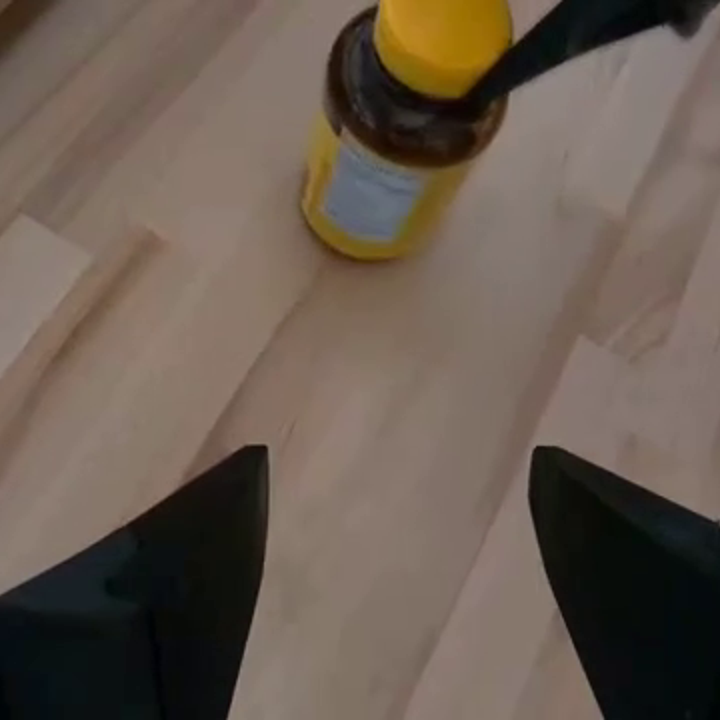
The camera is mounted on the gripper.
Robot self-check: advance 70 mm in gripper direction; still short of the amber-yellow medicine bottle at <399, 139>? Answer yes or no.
yes

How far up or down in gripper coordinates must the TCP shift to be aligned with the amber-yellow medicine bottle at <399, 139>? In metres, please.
0.05 up

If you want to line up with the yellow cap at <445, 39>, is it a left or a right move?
right

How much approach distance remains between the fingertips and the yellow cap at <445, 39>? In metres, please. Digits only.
0.14

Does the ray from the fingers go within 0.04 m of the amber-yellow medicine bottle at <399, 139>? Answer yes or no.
no

